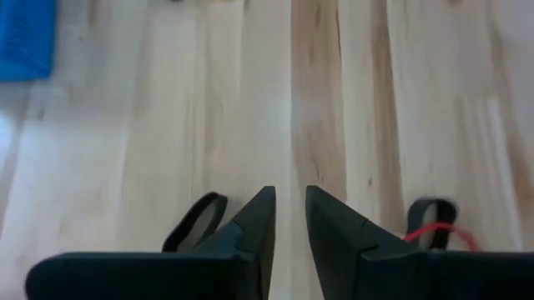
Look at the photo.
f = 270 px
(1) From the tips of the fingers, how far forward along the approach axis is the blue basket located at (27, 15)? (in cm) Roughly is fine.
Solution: 13 centimetres
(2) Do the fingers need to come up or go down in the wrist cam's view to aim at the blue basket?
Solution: Up
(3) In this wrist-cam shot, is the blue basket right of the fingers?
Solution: No
